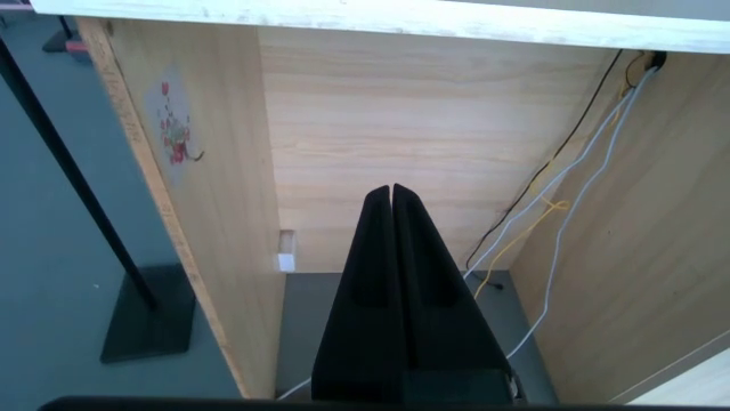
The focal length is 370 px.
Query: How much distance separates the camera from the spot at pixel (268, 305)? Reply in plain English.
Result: Measured from the camera, the spot at pixel (268, 305) is 81.0 centimeters away.
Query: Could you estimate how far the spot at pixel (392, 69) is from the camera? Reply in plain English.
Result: The spot at pixel (392, 69) appears at a camera distance of 71.7 centimeters.
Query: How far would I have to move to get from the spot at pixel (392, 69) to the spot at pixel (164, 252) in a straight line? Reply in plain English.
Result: The real-world distance between the spot at pixel (392, 69) and the spot at pixel (164, 252) is approximately 79.5 centimeters.
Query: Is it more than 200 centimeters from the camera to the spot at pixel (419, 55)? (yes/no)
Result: No
